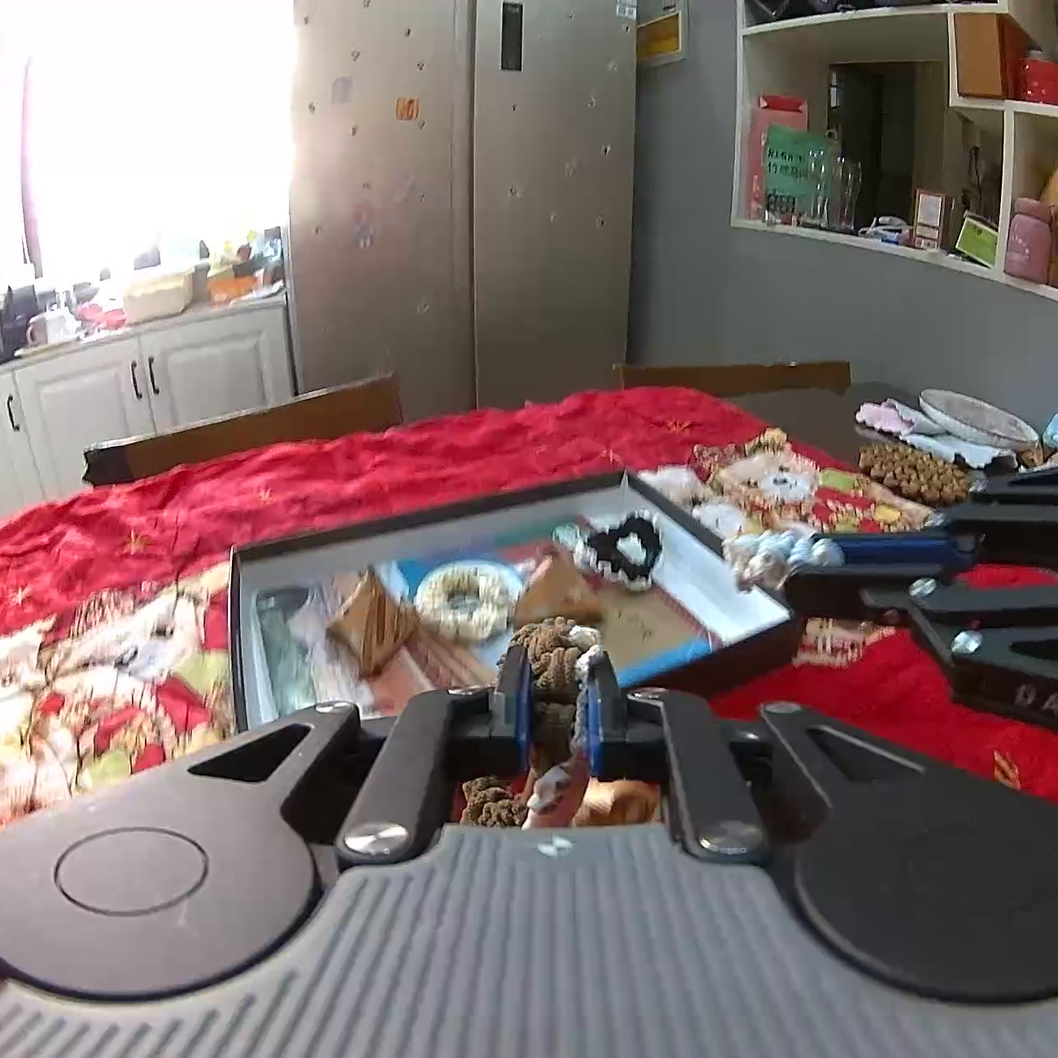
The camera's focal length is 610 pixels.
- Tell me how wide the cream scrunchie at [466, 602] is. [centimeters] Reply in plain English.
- Measured across, the cream scrunchie at [466, 602] comes to 6 centimeters.
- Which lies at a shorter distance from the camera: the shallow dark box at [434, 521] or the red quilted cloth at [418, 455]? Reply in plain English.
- From the camera's viewpoint, the closer of the shallow dark box at [434, 521] and the red quilted cloth at [418, 455] is the shallow dark box.
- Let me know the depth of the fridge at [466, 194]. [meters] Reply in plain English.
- Relative to the camera, the fridge at [466, 194] sits at a depth of 1.31 meters.
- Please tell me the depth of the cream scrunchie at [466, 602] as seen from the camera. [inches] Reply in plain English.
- The z-distance from the camera to the cream scrunchie at [466, 602] is 15 inches.
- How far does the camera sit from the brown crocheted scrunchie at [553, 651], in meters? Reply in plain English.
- Measured from the camera, the brown crocheted scrunchie at [553, 651] is 0.15 meters away.
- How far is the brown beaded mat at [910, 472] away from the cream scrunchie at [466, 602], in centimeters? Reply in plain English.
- Going straight from the brown beaded mat at [910, 472] to the cream scrunchie at [466, 602] covers 55 centimeters.
